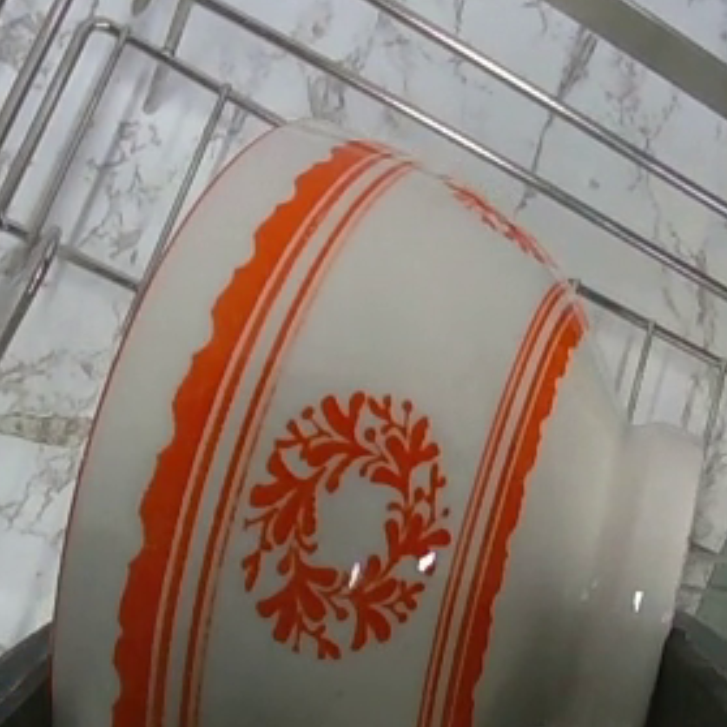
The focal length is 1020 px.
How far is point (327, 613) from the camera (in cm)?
10.3
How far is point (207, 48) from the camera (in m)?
0.307
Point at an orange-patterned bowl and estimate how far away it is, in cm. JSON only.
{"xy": [340, 519], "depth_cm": 10.3}
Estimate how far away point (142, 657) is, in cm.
10.2
